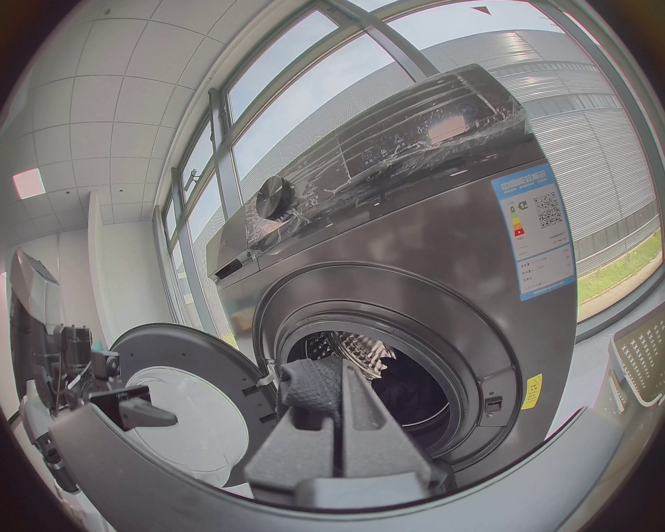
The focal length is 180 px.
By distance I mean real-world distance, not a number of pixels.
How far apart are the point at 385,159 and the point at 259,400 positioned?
1.460 feet

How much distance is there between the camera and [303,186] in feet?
0.663

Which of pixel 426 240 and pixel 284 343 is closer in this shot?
pixel 426 240

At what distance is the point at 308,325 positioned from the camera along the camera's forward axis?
0.248 m

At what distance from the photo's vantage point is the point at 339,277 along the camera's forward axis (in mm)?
210

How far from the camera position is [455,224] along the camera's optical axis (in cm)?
13.5

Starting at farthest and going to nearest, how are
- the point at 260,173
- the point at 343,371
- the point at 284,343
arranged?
1. the point at 260,173
2. the point at 284,343
3. the point at 343,371

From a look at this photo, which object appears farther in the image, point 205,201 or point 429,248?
point 205,201

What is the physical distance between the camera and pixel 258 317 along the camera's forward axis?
31.0cm

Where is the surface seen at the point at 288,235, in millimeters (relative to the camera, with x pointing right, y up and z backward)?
(-58, 38, -225)

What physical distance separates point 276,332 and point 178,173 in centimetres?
334.3

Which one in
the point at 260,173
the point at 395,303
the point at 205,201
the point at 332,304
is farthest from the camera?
the point at 205,201

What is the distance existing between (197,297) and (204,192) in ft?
4.392

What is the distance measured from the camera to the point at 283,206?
0.700ft

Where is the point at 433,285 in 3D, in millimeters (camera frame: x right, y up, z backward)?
(94, -20, -156)

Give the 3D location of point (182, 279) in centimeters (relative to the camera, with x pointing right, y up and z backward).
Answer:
(-255.8, -24.1, -248.2)

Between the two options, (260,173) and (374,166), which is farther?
(260,173)

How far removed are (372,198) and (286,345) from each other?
260 mm

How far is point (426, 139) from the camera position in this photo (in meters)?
0.126

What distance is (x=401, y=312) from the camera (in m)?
0.183

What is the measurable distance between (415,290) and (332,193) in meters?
0.129

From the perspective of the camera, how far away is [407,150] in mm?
136

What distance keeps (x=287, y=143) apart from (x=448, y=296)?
130.4cm
